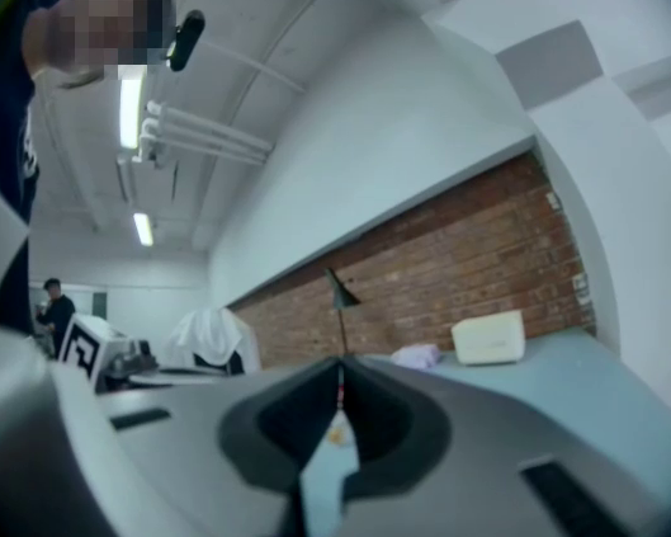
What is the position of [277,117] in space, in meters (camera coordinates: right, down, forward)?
(-0.639, -1.615, 1.672)

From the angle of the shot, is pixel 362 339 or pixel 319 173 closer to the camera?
pixel 362 339

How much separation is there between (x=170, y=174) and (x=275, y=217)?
1.522 metres

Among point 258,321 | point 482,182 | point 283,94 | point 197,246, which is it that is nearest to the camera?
point 482,182

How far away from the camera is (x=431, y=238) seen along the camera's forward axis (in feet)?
2.548

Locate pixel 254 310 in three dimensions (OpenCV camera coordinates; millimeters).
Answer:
(-1013, 526, 2261)

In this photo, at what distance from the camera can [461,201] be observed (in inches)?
26.70

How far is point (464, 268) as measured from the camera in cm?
67.4

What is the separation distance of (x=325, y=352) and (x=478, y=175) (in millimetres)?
1335

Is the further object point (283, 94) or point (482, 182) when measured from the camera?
point (283, 94)

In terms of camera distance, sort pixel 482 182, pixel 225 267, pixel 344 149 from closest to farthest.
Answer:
1. pixel 482 182
2. pixel 344 149
3. pixel 225 267

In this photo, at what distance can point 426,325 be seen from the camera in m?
0.783

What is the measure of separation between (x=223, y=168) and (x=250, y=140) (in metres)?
0.857

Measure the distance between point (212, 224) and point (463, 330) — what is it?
13.565 feet

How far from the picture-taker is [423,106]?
2.115 ft

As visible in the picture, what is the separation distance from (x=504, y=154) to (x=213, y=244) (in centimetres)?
477.3

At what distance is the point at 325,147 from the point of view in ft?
3.673

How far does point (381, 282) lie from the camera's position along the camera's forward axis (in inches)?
38.10

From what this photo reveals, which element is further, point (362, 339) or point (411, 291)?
point (362, 339)

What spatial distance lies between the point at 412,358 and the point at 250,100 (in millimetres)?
2397

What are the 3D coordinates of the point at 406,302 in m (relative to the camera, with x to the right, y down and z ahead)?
(0.334, 0.163, 0.860)

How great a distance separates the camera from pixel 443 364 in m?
0.573

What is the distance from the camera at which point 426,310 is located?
786mm
